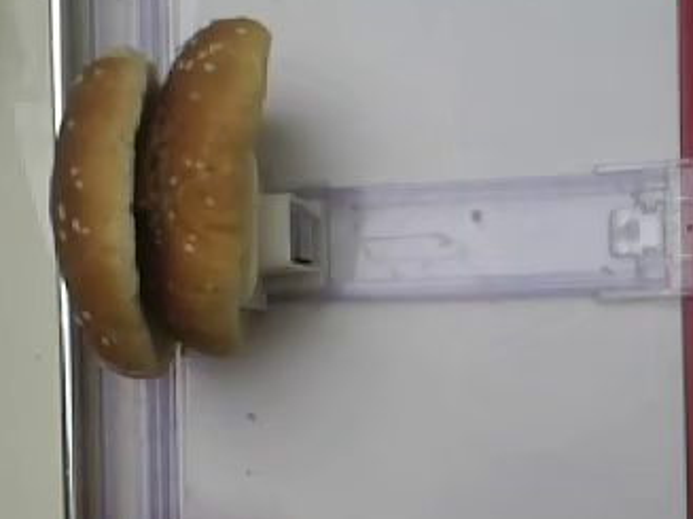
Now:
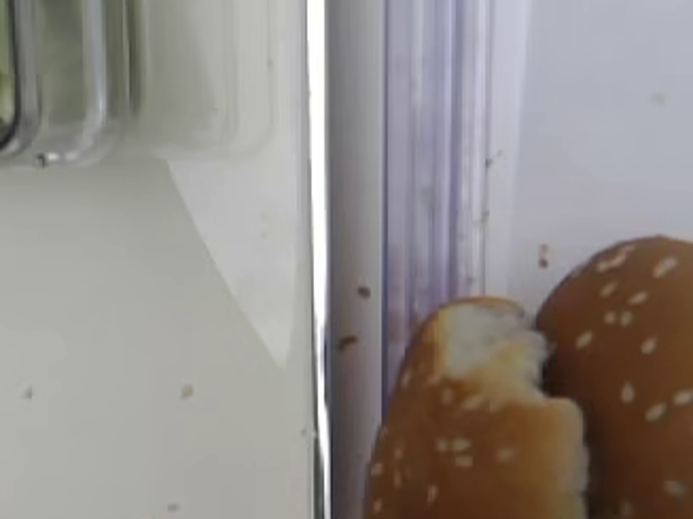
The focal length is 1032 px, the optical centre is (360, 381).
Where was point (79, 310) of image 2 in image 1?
out of view
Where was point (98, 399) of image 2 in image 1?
out of view
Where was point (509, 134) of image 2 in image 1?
[189, 28]
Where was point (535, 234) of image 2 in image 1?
hidden
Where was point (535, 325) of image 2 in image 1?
[166, 84]
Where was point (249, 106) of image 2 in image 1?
[29, 22]
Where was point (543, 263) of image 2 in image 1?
hidden
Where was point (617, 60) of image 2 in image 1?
out of view
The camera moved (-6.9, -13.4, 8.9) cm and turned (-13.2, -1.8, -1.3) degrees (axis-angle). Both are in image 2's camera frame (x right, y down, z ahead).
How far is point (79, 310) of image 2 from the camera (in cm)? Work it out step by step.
Match in image 1: out of view, so can't triangulate
Estimated depth: about 23.0 cm
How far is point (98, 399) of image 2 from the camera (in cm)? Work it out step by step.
Match in image 1: out of view, so can't triangulate
Estimated depth: about 23.3 cm
